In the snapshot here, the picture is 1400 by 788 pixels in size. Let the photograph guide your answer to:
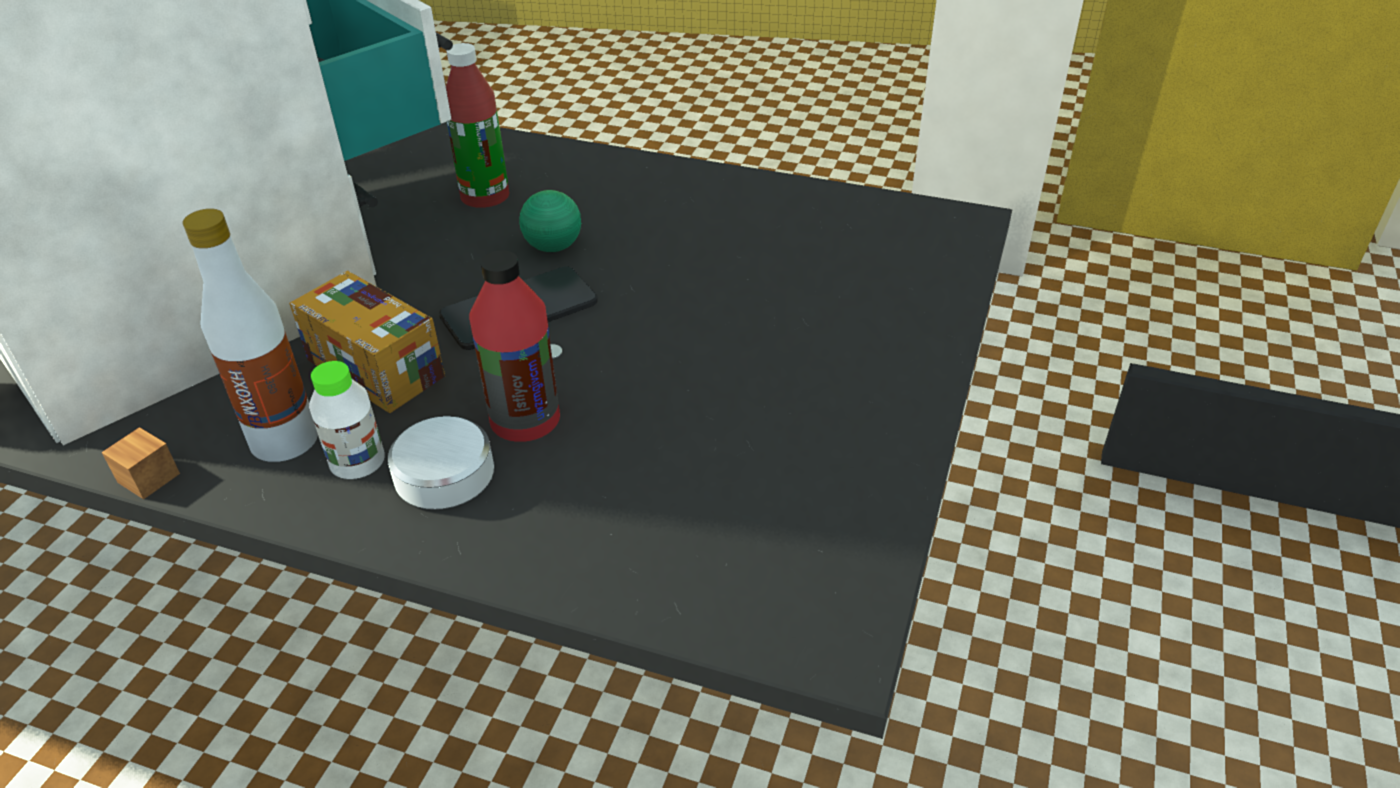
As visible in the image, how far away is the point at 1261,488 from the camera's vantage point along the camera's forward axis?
1911 millimetres

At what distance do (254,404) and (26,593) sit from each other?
47.57 inches

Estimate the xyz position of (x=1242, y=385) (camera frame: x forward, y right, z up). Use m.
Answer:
(1.826, 0.908, 0.014)

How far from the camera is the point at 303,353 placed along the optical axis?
1.075 metres

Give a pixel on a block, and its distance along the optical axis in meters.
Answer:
[141, 463], 0.915 meters

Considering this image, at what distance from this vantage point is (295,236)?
1.037m

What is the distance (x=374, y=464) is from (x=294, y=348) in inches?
8.20

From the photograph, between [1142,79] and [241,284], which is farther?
[1142,79]

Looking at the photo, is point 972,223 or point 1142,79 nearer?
point 972,223

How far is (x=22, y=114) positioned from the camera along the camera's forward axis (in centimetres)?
82.9

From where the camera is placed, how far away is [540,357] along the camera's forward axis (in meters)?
0.929

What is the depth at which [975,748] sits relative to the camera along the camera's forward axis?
5.161 feet

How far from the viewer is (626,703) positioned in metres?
1.638

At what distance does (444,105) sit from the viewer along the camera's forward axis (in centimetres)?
110.3

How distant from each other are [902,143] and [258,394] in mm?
2295

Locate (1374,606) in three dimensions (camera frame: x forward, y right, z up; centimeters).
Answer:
(175.0, 108.2, -34.1)

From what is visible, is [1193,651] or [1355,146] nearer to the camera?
[1193,651]

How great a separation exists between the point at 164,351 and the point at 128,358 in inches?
1.23
